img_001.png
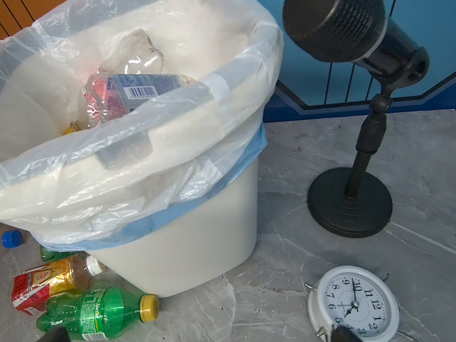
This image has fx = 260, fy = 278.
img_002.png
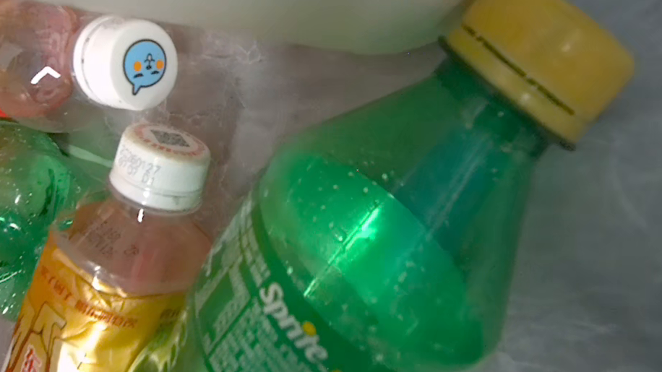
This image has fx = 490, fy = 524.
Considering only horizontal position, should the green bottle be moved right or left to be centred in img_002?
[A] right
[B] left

A

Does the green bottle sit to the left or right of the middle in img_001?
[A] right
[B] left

B

